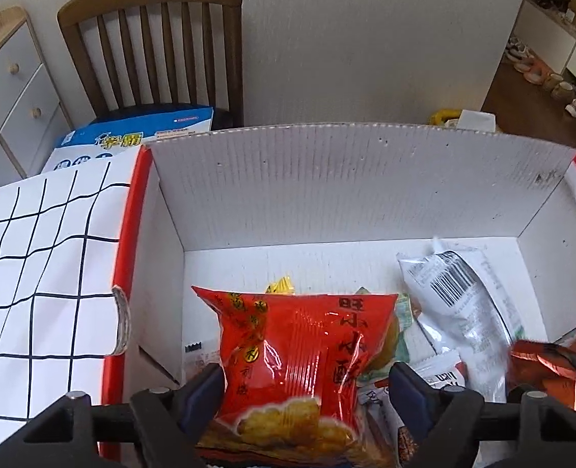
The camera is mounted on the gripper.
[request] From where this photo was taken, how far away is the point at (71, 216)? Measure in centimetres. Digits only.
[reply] 29
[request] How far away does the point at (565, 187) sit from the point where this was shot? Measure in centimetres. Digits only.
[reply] 22
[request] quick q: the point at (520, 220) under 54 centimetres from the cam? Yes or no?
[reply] Yes
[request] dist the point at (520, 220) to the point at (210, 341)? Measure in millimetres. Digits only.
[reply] 251
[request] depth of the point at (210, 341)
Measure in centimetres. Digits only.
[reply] 23
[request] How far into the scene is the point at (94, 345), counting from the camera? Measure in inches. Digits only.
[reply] 9
